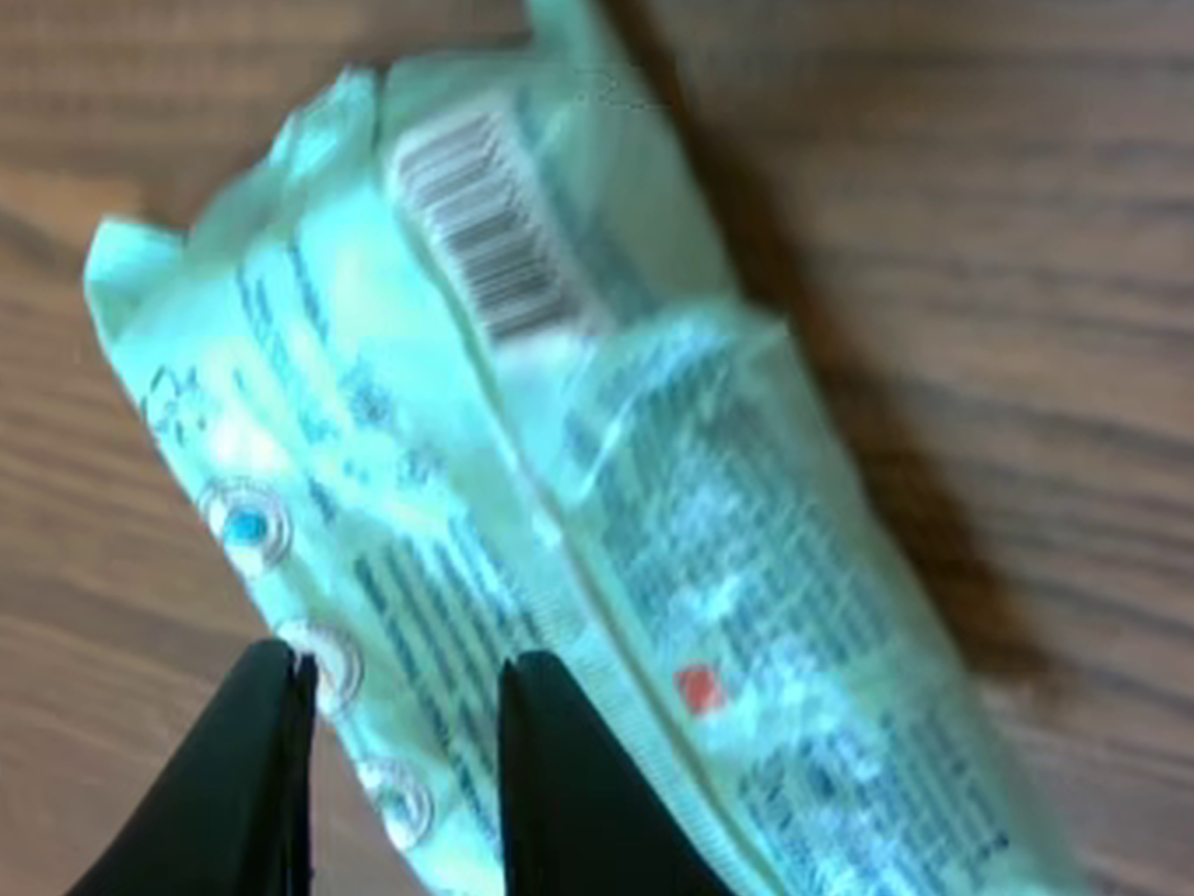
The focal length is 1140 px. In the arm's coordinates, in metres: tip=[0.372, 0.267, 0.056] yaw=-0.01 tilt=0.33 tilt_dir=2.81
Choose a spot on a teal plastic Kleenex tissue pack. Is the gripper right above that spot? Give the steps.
Teal plastic Kleenex tissue pack: pixel (484, 411)
Going straight down, the gripper lands at: (490, 598)
Error right in the picture ≈ -0.001 m
Error up in the picture ≈ 0.018 m
Picture right, in the arm's axes = (cos(yaw), sin(yaw)) = (cos(-0.01), sin(-0.01)) = (1.000, -0.010)
Picture up, in the arm's axes = (-sin(yaw), cos(yaw)) = (0.010, 1.000)
Move = error right × picture right + error up × picture up = -0.001 × (1.000, -0.010) + 0.018 × (0.010, 1.000) = (-0.001, 0.018) m
New position = tip + move = (0.372, 0.267) + (-0.001, 0.018) = (0.371, 0.285) m
Length of the move = √((-0.001)² + 0.018²) = 0.018 m
Lined up (within 0.02 m)? 0.018 < 0.02, so yes
